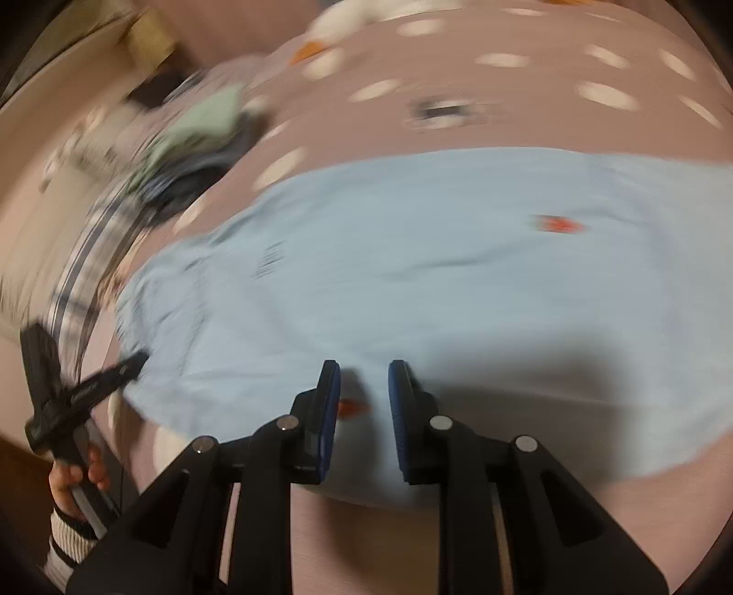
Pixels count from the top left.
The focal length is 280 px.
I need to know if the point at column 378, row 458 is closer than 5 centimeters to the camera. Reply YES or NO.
NO
